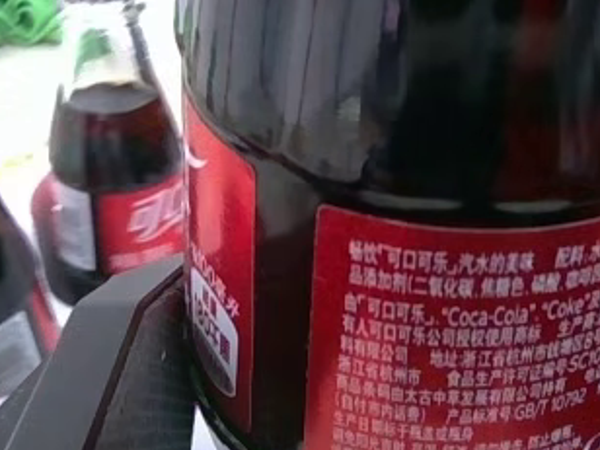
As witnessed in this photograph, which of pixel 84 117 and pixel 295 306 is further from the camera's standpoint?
pixel 84 117

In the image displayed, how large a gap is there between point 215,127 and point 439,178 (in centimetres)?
1.9

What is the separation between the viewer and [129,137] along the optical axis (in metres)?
0.267

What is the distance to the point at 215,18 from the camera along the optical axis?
62 millimetres

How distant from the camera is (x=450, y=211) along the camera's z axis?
55 millimetres

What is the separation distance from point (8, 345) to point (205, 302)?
171 mm

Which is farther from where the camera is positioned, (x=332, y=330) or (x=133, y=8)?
(x=133, y=8)

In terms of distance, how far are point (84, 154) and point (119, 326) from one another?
20.2 centimetres

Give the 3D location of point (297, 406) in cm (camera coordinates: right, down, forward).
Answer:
(0.0, 1.6, 6.7)

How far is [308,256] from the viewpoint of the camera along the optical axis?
6.0cm

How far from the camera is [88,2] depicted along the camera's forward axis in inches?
9.64

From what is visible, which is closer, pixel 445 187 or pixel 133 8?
pixel 445 187

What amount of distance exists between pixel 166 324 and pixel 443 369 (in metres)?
0.034

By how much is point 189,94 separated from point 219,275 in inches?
0.63

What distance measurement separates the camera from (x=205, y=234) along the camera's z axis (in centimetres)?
7.0

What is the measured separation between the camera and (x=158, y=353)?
3.12 inches

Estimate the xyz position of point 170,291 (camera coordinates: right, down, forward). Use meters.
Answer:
(-0.014, 0.007, 0.084)

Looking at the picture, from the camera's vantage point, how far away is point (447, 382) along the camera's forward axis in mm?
61

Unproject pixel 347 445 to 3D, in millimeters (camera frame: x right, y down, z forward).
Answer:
(4, 19, 66)

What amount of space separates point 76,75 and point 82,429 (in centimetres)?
21.6

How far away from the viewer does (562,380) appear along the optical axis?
0.063 m
